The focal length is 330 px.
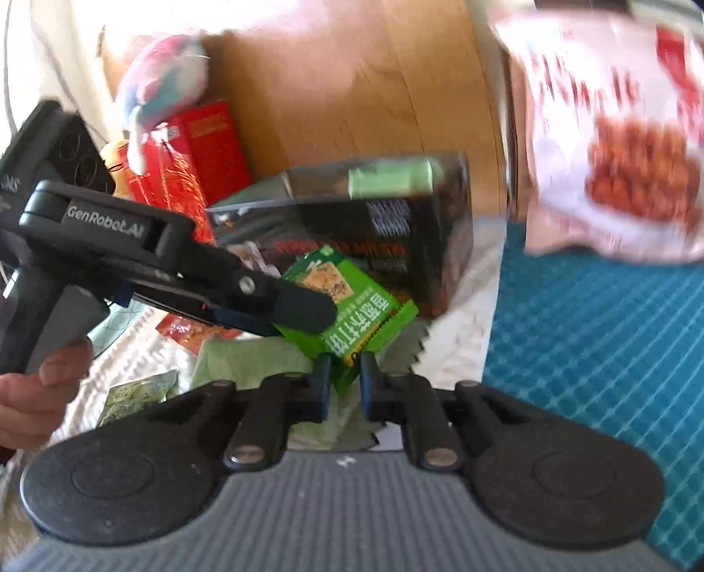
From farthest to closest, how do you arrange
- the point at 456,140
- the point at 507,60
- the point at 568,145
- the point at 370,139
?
the point at 370,139 → the point at 456,140 → the point at 507,60 → the point at 568,145

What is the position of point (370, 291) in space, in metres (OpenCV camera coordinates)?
(0.012, 0.004, 0.151)

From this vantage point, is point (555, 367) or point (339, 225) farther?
point (339, 225)

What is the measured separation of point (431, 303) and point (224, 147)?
0.38m

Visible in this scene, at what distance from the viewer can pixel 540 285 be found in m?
0.19

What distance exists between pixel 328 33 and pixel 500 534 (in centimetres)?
41.8

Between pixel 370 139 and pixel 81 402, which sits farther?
pixel 370 139

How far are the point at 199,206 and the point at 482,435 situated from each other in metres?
0.45

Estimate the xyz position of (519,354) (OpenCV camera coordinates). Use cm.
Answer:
(9.2, 3.7, 15.2)

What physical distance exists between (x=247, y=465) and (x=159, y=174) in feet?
1.59

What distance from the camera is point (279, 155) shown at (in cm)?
43.7

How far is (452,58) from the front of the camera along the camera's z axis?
0.26 meters

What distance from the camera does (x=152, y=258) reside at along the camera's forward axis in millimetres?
82

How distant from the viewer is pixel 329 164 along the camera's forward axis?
0.32 meters

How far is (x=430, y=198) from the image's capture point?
0.17m

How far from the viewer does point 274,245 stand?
236mm

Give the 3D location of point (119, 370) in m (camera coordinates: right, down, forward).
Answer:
(-0.192, 0.074, 0.224)

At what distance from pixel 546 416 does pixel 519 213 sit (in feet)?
1.01

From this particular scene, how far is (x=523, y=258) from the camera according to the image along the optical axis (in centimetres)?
22.5

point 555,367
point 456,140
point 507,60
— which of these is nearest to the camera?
point 555,367

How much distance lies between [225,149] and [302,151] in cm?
11.4

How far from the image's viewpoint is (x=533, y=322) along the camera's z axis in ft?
0.54

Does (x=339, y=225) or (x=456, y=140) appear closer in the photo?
(x=339, y=225)
